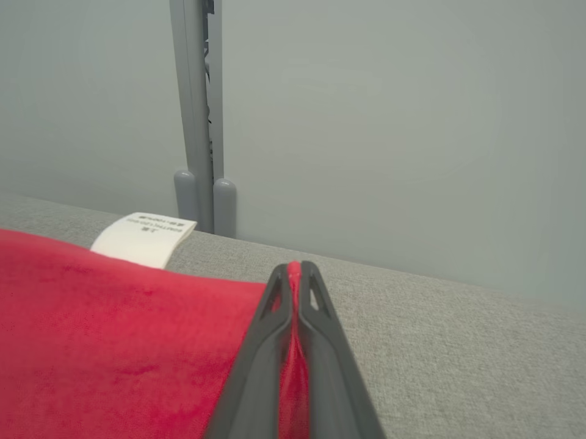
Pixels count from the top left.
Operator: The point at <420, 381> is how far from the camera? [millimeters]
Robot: 147 millimeters.
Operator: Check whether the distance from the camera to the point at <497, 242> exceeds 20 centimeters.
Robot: Yes.
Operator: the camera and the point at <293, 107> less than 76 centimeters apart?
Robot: Yes.
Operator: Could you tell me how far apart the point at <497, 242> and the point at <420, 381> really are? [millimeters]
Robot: 444 millimeters.
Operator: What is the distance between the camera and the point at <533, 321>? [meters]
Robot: 0.20 meters.
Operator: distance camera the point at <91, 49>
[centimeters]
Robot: 43 centimeters.
